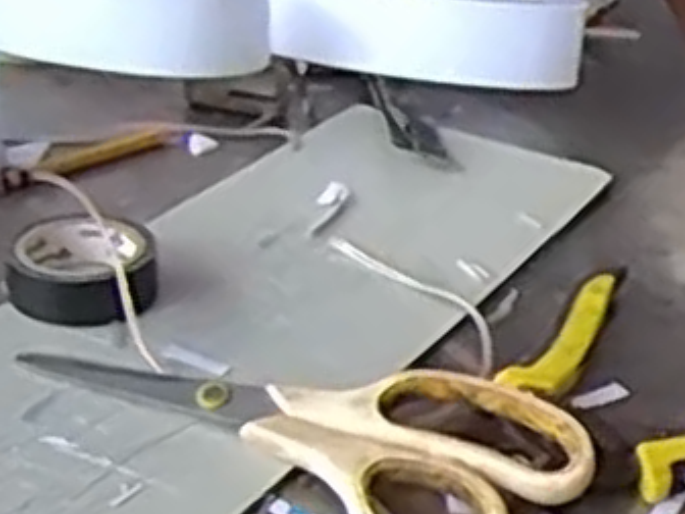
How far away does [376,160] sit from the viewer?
2.085 ft

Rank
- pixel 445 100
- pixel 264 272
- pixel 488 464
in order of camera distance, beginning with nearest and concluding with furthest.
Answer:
pixel 488 464 < pixel 264 272 < pixel 445 100

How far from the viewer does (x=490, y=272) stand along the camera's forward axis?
1.802ft

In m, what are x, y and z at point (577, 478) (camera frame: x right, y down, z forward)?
(0.069, 0.065, 0.406)

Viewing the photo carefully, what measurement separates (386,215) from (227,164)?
3.28 inches

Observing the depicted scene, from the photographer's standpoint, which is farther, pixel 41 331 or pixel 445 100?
pixel 445 100

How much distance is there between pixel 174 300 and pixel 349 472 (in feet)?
0.41

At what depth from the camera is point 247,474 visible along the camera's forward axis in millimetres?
421

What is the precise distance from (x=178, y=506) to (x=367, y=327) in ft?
0.42

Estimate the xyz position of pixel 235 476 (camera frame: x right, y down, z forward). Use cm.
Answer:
(-3.3, 6.8, 41.9)

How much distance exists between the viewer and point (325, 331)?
19.82 inches

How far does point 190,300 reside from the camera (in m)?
0.51

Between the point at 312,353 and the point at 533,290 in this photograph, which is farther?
the point at 533,290

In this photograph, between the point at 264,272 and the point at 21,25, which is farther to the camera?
the point at 21,25

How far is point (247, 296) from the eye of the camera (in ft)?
1.70

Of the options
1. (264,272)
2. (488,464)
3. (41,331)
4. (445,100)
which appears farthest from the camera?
(445,100)

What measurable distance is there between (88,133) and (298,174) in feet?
0.35

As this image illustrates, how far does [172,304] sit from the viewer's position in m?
0.51

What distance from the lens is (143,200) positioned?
1.910ft

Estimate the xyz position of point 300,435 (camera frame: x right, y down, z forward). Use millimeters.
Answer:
(-13, 55, 421)

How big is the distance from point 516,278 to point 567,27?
18.1cm

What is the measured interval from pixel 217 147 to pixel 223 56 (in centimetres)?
21.2

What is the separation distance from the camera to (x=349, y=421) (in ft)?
1.40
